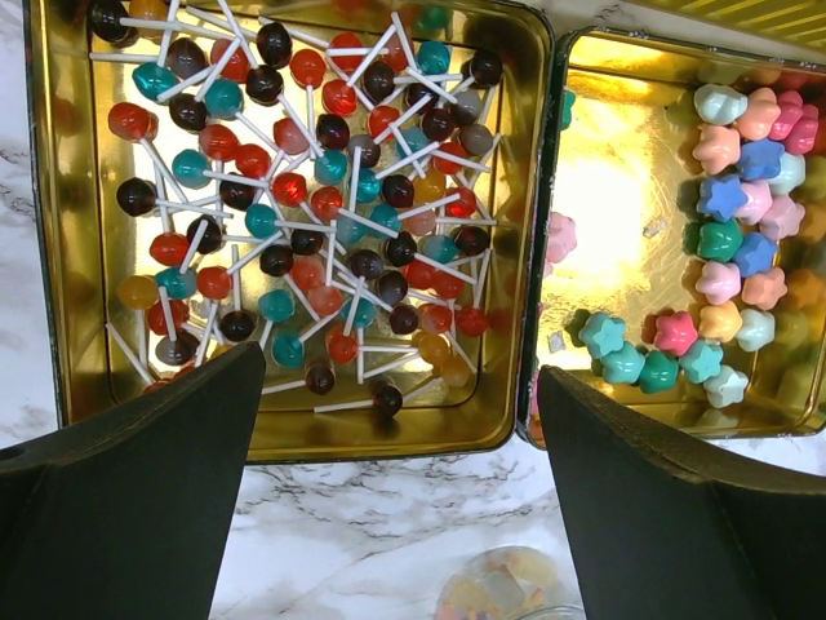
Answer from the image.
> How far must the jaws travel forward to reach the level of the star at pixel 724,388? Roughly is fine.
7 centimeters.
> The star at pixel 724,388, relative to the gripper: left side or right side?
Right.
